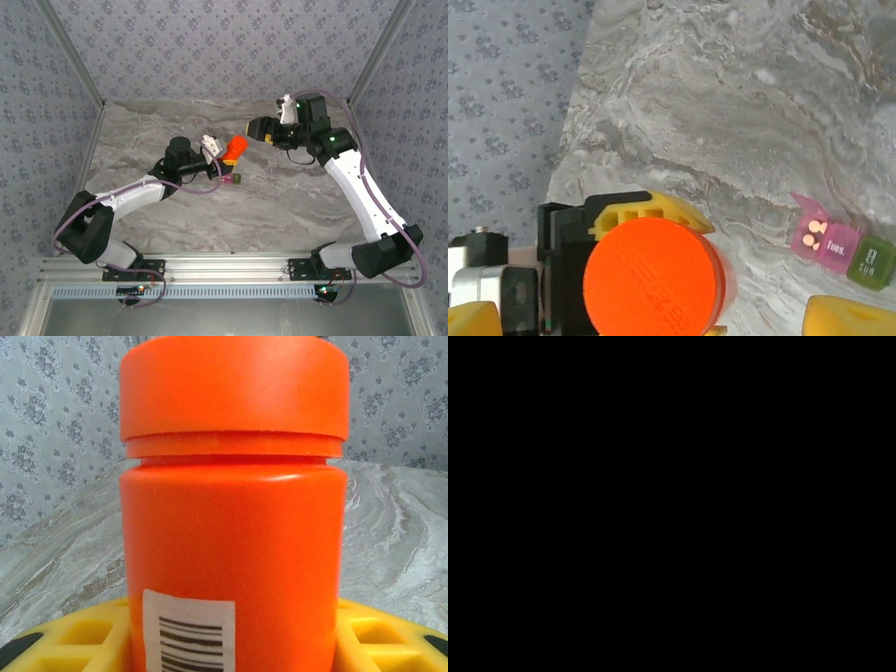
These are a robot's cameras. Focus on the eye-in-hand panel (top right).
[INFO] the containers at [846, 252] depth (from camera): 34.7 centimeters
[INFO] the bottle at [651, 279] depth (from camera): 13.9 centimeters
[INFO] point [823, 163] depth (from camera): 40.2 centimeters
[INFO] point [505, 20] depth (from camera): 72.7 centimeters
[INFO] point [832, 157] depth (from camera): 39.8 centimeters
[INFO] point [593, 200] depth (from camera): 21.5 centimeters
